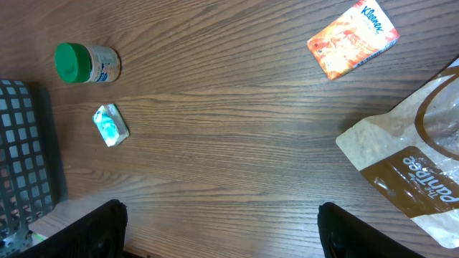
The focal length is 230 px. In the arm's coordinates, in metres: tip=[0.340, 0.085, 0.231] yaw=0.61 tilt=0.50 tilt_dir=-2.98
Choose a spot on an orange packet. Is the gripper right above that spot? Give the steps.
Orange packet: at (352, 39)
Where the gripper would land: (309, 119)
Error right in the image ≈ 0.041 m
Error up in the image ≈ 0.093 m
Image right, in the arm's axes = (cos(yaw), sin(yaw)) = (cos(0.61), sin(0.61)) = (0.820, 0.573)
Image up, in the arm's axes = (-sin(yaw), cos(yaw)) = (-0.573, 0.820)
Move = error right × image right + error up × image up = 0.041 × (0.820, 0.573) + 0.093 × (-0.573, 0.820) = (-0.020, 0.100) m
Goal = tip + move = (0.340, 0.085) + (-0.020, 0.100) = (0.320, 0.185) m
Distance to move = √((-0.020)² + 0.100²) = 0.102 m
Lined up (within 0.02 m)? 0.102 ≥ 0.02, so no
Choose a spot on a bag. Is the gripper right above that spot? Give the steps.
Bag: at (415, 165)
Where the gripper would land: (309, 119)
Error right in the image ≈ 0.106 m
Error up in the image ≈ -0.025 m
Image right, in the arm's axes = (cos(yaw), sin(yaw)) = (cos(0.61), sin(0.61)) = (0.820, 0.573)
Image up, in the arm's axes = (-sin(yaw), cos(yaw)) = (-0.573, 0.820)
Move = error right × image right + error up × image up = 0.106 × (0.820, 0.573) + (-0.025) × (-0.573, 0.820) = (0.101, 0.040) m
Goal = tip + move = (0.340, 0.085) + (0.101, 0.040) = (0.441, 0.125) m
Distance to move = √(0.101² + 0.040²) = 0.109 m
Lined up (within 0.02 m)? 0.109 ≥ 0.02, so no
